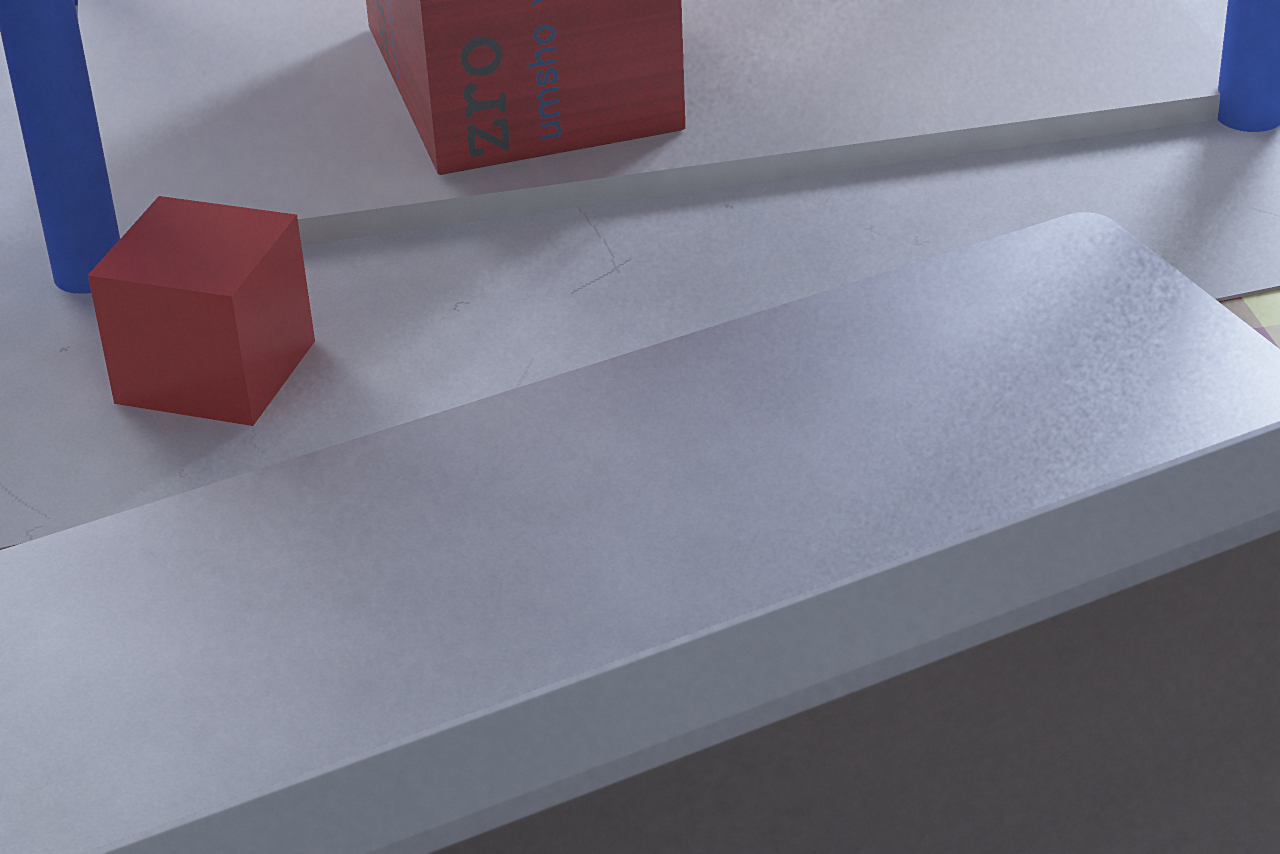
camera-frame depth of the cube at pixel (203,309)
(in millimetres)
535
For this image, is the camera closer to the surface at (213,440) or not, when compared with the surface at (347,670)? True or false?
False.
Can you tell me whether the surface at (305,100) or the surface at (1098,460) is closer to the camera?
surface at (1098,460)
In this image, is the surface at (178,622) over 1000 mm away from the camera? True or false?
False.
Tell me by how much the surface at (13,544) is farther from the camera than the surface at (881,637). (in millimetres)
360
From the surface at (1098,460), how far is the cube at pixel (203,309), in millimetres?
195
